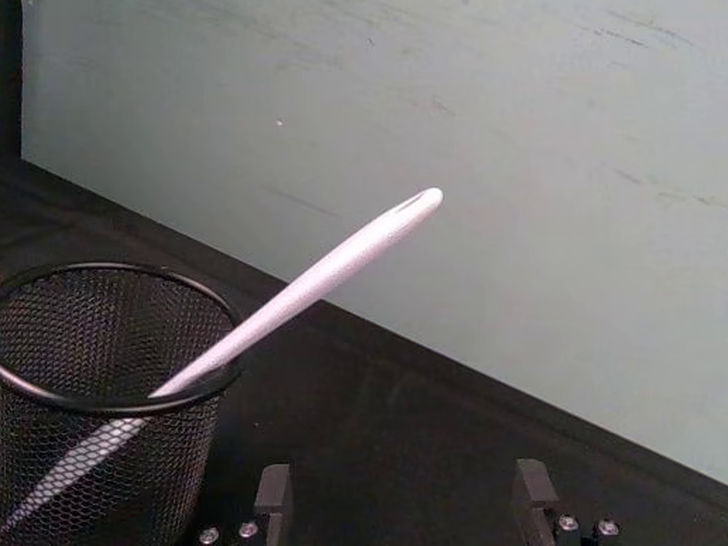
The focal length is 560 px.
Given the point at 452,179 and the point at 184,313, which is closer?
the point at 184,313

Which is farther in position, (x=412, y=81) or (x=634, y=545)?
(x=412, y=81)

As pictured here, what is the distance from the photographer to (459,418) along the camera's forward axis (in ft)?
1.221

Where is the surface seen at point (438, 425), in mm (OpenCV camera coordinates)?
(48, 99, 359)

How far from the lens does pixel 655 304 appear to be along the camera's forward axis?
67.2cm

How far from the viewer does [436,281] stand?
29.47 inches

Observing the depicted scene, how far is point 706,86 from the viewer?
1.896 ft

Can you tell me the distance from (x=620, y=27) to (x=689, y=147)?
0.492 feet

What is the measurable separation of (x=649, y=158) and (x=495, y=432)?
1.353 feet

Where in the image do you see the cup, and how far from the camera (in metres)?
[98, 416], 0.163 metres

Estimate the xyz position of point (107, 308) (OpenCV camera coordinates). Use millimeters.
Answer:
(-106, 15, 230)

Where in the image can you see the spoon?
[309,284]

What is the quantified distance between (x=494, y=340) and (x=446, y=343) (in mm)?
66

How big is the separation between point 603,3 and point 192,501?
0.608 m

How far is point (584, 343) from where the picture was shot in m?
0.717

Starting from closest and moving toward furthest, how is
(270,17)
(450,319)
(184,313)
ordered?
(184,313)
(270,17)
(450,319)

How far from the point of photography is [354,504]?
0.290m

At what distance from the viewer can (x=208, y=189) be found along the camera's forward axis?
2.640ft

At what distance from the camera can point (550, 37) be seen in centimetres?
60.6
